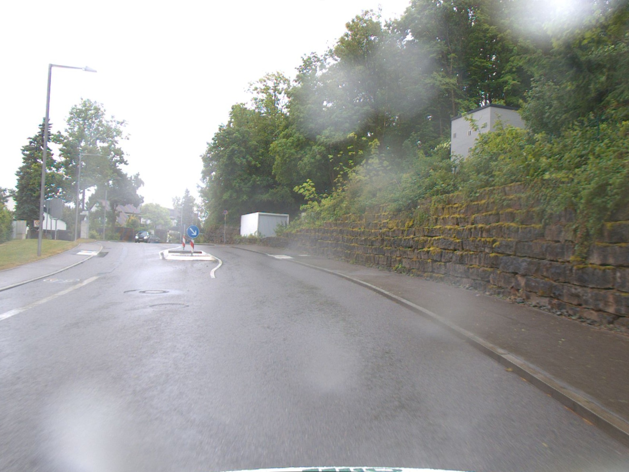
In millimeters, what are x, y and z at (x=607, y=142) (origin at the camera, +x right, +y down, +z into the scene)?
(5881, -1782, 12667)

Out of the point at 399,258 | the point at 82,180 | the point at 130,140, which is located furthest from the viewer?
the point at 130,140

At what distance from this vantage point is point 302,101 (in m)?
53.0

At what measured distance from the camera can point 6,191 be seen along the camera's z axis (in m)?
75.7

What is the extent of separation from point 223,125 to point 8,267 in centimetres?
4525

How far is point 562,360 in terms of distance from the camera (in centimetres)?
744

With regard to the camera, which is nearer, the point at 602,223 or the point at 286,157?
the point at 602,223

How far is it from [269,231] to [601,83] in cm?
4679

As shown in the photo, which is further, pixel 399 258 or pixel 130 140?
pixel 130 140

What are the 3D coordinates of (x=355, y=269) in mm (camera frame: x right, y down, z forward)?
(1659, 1281, 25445)

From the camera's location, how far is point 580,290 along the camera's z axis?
11354mm

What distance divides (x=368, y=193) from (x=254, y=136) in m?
36.0

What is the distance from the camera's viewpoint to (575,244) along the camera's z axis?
40.2 ft

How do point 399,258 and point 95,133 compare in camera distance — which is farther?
point 95,133

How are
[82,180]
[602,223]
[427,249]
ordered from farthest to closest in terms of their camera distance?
[82,180] > [427,249] > [602,223]

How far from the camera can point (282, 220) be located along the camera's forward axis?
59.1m

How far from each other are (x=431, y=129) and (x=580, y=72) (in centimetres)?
3687

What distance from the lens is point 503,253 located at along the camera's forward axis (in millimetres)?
15650

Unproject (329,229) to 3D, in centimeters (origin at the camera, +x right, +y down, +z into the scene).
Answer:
(84, -37, 3645)

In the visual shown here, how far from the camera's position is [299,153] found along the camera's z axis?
4949 centimetres

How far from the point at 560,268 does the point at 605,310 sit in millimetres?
1917

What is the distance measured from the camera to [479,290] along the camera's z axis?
16.3 meters

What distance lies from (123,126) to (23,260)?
47651mm
